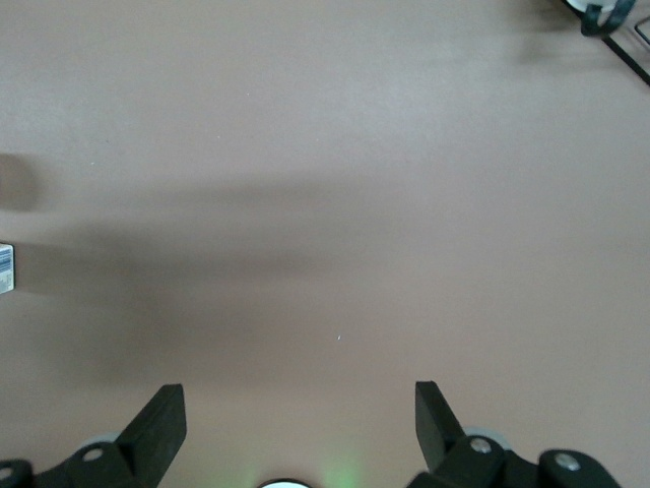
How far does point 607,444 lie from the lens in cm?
65.5

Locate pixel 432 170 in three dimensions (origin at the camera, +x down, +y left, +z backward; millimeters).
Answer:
(-105, -146, -548)

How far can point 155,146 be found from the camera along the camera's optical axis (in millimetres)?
548

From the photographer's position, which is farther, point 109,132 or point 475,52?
point 109,132

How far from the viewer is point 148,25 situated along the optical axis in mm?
509

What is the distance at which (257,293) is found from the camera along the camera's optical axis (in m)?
0.601

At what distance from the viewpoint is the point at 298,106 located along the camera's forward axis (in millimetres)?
530

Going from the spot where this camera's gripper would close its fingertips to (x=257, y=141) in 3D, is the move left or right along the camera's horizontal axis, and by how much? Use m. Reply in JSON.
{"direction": "left", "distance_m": 0.086}

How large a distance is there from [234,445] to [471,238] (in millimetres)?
525

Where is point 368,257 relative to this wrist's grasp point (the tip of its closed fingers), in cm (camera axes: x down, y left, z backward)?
(-4.2, -7.1, -41.9)

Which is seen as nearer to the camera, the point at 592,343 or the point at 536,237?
the point at 536,237

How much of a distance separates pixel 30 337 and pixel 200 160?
0.411 m

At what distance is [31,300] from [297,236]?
43.4cm

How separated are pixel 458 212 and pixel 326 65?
0.893 feet

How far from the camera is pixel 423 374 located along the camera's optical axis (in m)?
0.630

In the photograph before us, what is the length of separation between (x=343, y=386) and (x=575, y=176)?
18.37 inches

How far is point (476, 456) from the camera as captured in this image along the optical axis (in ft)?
0.327

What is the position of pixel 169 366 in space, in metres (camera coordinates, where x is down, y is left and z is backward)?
(0.197, 0.259, -0.638)

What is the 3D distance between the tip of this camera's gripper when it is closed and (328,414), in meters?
0.538

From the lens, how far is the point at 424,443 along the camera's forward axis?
0.440 ft

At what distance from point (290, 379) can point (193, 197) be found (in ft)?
1.066

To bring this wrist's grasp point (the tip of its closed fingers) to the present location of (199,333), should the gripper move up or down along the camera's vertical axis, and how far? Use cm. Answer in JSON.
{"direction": "down", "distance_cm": 8.0}

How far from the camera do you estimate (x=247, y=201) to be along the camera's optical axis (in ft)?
1.854

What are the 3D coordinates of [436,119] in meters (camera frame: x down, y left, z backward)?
(-0.170, -0.147, -0.530)

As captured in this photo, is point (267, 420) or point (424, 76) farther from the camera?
point (267, 420)
